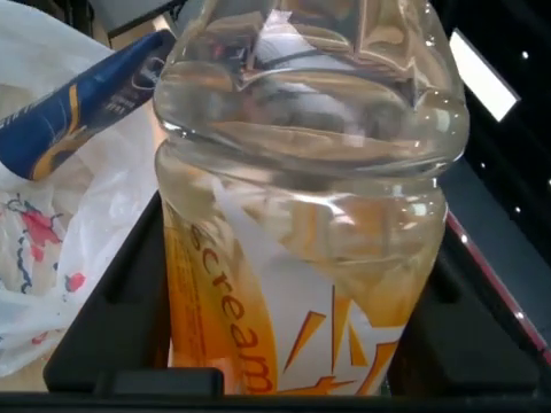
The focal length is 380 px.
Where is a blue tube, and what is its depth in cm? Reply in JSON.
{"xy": [38, 137], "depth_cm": 29.4}
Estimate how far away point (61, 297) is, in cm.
29.8
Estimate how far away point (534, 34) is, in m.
3.076
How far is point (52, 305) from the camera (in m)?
0.254
